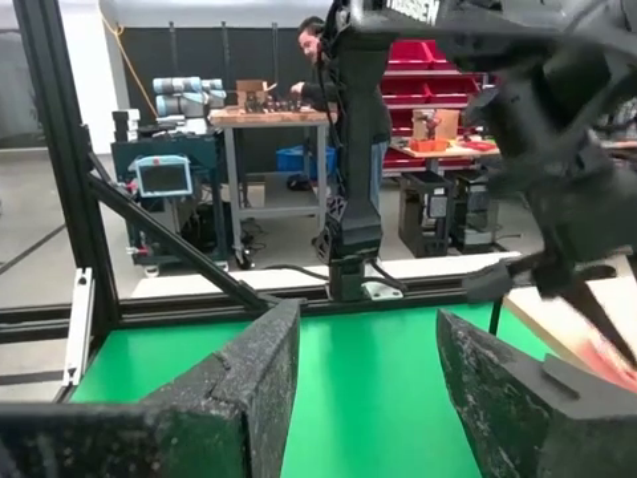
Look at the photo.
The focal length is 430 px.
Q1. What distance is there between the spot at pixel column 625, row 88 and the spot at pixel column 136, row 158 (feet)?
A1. Around 7.8 ft.

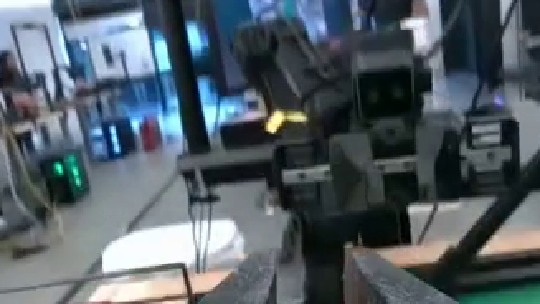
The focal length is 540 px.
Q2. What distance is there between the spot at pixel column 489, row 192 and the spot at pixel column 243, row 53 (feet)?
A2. Around 1.4 ft.

